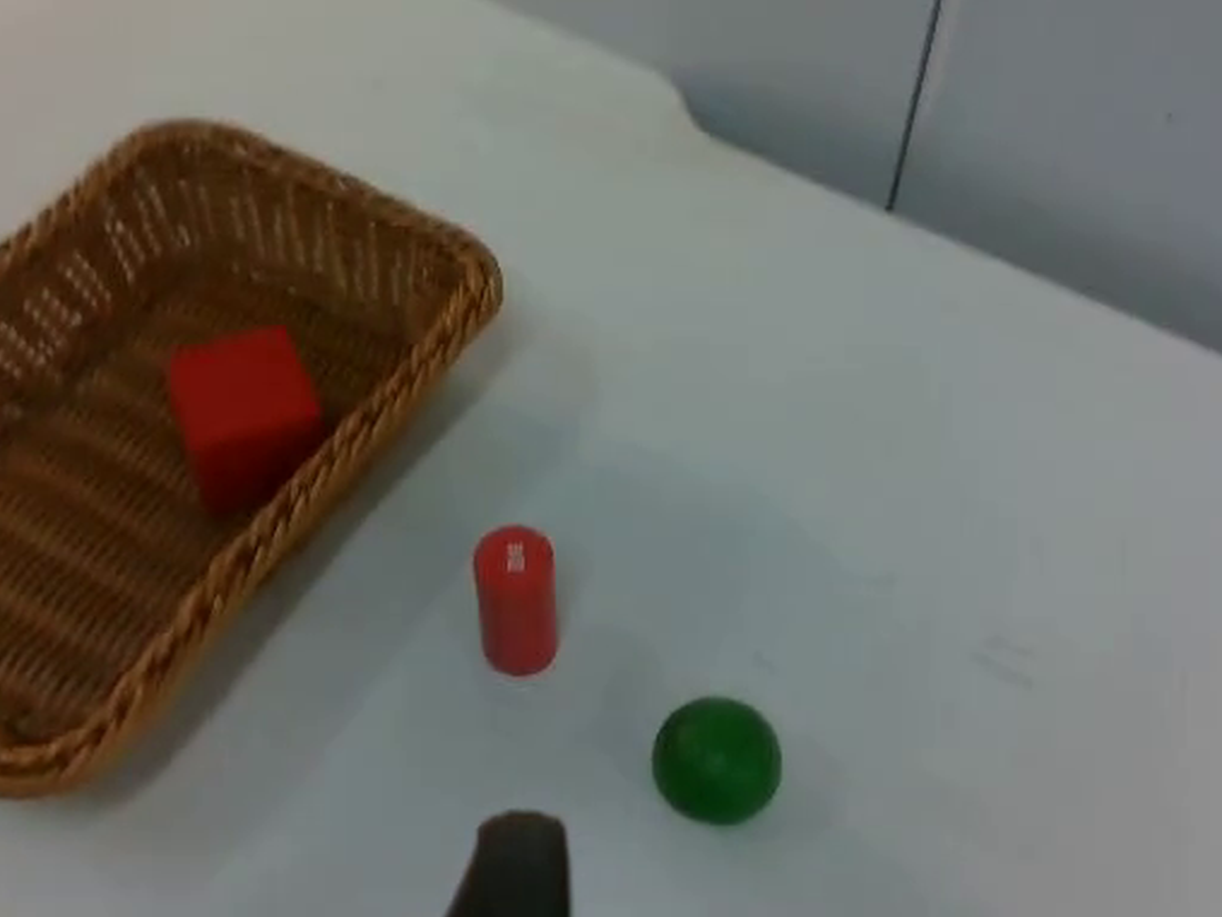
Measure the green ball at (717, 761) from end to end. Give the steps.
Real size ≈ 4.4 cm
Endpoints: (653, 761), (780, 761)
Size in the image = 780 − 653 = 127 px
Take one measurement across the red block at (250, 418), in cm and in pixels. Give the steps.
Real size ≈ 5.3 cm
Endpoints: (182, 439), (316, 399)
Size in the image = √((316 − 182)² + (439 − 399)²) = 140 px
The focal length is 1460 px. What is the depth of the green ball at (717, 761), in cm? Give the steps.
Distance = focal length × real size ÷ size in the image = 1460 × 4.4 ÷ 127 = 50.6 cm
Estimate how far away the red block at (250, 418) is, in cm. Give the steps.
Distance = focal length × real size ÷ size in the image = 1460 × 5.3 ÷ 140 = 55.3 cm
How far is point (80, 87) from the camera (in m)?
0.80
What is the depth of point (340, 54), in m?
0.81
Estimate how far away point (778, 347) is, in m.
0.67
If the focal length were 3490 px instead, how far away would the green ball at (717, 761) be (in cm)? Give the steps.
Distance = focal length × real size ÷ size in the image = 3490 × 4.4 ÷ 127 = 120.9 cm
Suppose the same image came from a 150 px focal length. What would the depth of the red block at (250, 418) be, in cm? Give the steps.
Distance = focal length × real size ÷ size in the image = 150 × 5.3 ÷ 140 = 5.7 cm
